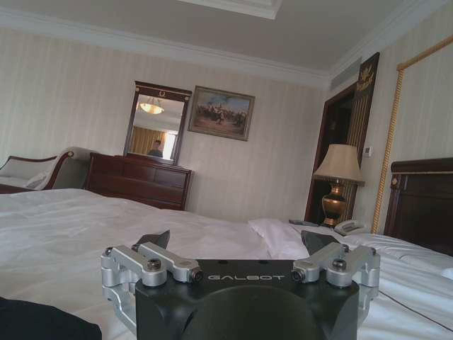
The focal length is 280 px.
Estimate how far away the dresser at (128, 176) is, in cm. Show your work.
True size ≈ 115.2 cm
Edge pixels: (89, 168), (188, 190)
Apparent size = √((188 − 89)² + (190 − 168)²) = 101 px
Depth = focal length × true size ÷ apparent size = 280 × 115.2 ÷ 101 = 319.4 cm
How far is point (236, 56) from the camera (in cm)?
366.8
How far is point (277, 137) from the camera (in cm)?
372.0
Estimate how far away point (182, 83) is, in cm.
366.9
